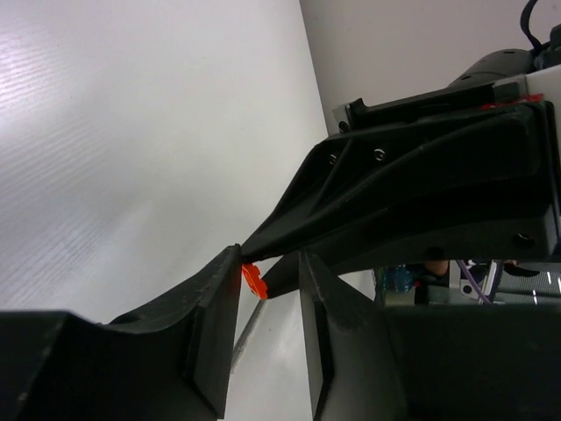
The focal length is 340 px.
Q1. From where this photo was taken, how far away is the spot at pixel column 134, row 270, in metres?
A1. 0.330 metres.

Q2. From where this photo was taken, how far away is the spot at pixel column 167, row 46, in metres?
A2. 0.362 metres.

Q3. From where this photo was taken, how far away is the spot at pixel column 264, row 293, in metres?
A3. 0.154 metres.

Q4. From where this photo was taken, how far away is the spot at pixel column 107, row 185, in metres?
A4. 0.303 metres.

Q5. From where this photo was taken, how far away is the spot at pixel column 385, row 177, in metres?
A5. 0.138 metres.

